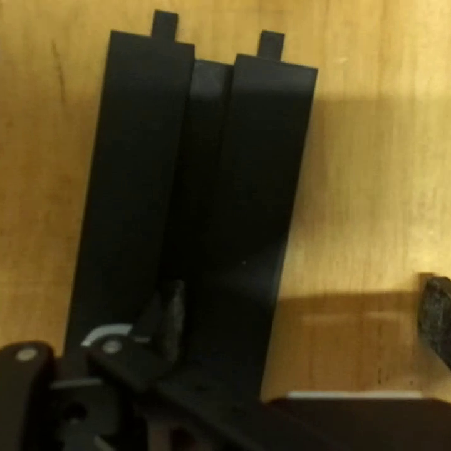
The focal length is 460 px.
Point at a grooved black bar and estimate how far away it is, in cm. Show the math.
Position in the image: (150, 63)
Opposite edges: (109, 323), (153, 38)
Span in pixels = sqrt((153 - 109)^2 + (323 - 38)^2) = 288 px
Real span: about 9.4 cm
Distance from the camera = focal length * real span / span in pixels = 460 * 9.4 / 288 = 15.0 cm
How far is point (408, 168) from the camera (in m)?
0.158
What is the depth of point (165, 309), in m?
0.132
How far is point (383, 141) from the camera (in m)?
0.157
